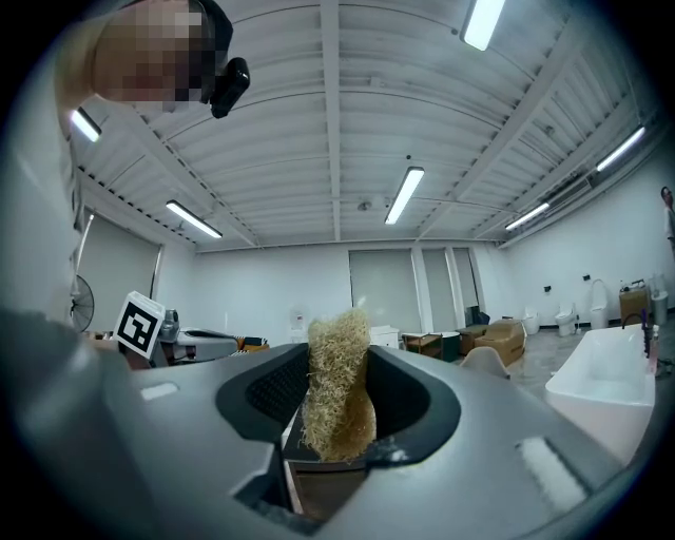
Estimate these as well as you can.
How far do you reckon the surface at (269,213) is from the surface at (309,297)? approx 6.0 feet
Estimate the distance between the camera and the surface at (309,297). It's 10.7 feet away.
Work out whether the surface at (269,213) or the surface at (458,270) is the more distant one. The surface at (458,270) is the more distant one.
